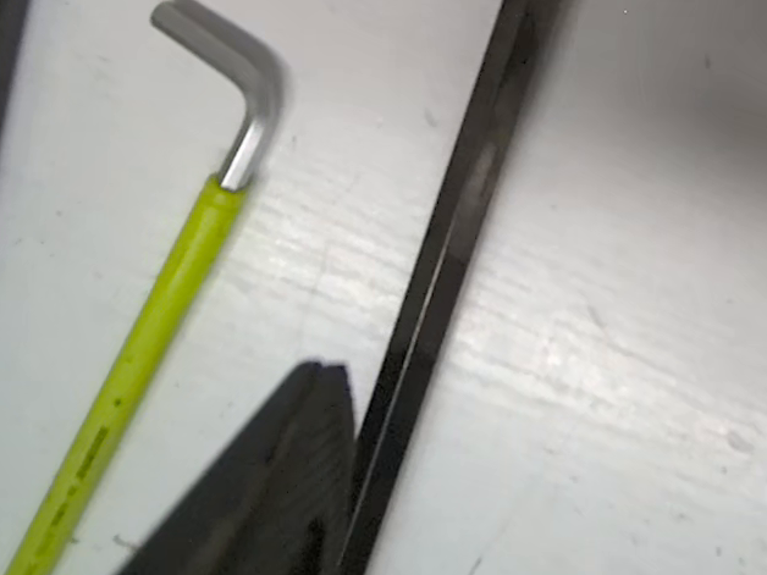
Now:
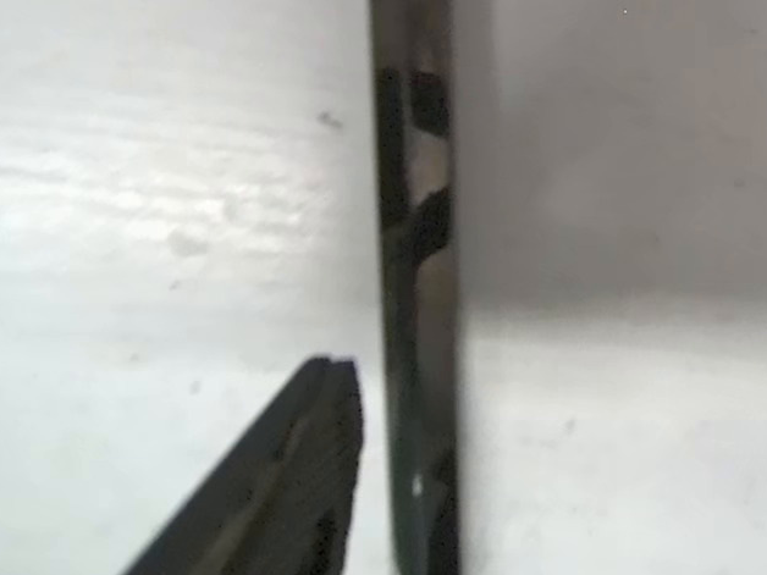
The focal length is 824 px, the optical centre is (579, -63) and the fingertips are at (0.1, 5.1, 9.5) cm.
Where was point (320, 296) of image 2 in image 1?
out of view
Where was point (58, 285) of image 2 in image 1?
[639, 448]
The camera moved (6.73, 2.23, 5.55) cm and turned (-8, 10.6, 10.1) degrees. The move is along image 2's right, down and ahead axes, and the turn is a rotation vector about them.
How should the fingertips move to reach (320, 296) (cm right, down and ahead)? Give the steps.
In image 1: out of view, so can't triangulate
Depth by eye ≈ 11.7 cm
Right of the camera ≈ -3.7 cm
Down from the camera ≈ 4.8 cm
Offset = (right, down, depth) − fingertips = (-3.7, 4.8, 11.7) − (0.1, 5.1, 9.5) = (-3.8, -0.3, 2.2) cm
Between the fingers? no
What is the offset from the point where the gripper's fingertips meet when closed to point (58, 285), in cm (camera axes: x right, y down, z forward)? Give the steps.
In image 1: (639, 448)
Lens distortion: small
Without the rotation = (639, 448) rotated by (8, -10.6, -10.1) degrees = (560, 295)
Shift in x = 560 − 58 = 502 px
Pixels from centre = 560 − 579 = -19 px
Depth = (focal length × move right − pixels from centre × move ahead) ÷ shift = (824 × 6.73 − (-19) × 5.55) ÷ 502 = (5545.52 − (-105.45)) ÷ 502 = 5650.97 ÷ 502 = 11.3 cm
Right of the camera ≈ -7.2 cm
Down from the camera ≈ 4.5 cm
Offset = (right, down, depth) − fingertips = (-7.2, 4.5, 11.3) − (0.1, 5.1, 9.5) = (-7.3, -0.6, 1.8) cm
Between the fingers? no
